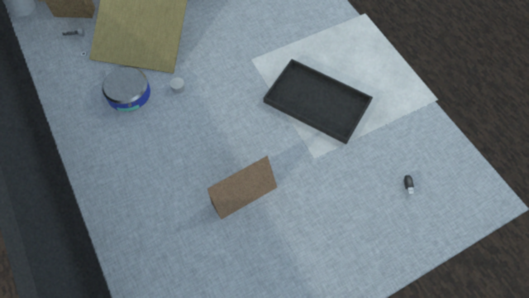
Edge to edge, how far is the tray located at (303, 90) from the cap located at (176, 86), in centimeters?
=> approx. 16 centimeters
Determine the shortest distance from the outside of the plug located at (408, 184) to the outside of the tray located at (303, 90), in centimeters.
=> approx. 12 centimeters
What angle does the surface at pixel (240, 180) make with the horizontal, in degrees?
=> approx. 63°
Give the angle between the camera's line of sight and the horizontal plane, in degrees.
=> approx. 63°
